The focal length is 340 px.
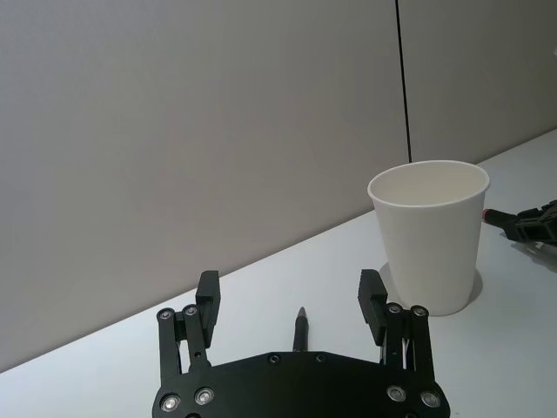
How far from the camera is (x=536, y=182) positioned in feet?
1.443

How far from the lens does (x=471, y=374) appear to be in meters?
0.236

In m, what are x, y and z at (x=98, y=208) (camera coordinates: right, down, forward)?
(-0.184, -0.002, 0.351)

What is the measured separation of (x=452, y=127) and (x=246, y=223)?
33.7cm

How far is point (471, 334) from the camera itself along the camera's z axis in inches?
10.41

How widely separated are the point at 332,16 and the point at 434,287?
1.004ft

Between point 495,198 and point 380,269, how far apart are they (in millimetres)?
197

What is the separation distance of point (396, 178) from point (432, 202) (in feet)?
0.127

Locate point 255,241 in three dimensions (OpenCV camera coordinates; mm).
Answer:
(-28, 40, 437)

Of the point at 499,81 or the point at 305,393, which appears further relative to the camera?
the point at 499,81

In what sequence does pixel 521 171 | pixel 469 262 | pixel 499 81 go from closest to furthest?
pixel 469 262
pixel 521 171
pixel 499 81

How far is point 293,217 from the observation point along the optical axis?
44.8cm

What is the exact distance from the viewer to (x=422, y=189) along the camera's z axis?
0.309 m

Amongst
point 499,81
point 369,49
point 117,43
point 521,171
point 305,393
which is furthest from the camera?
point 499,81

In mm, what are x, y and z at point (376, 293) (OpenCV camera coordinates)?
(46, 38, 158)

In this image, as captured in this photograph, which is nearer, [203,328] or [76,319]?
[203,328]

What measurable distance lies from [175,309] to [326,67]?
1.077 ft

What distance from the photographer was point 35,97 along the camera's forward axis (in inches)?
11.84

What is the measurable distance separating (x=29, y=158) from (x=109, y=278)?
145mm

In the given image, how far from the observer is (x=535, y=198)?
0.407 metres

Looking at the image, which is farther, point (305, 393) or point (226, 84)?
point (226, 84)

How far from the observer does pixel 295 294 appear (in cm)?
36.1

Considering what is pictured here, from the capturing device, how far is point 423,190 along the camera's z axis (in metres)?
0.308
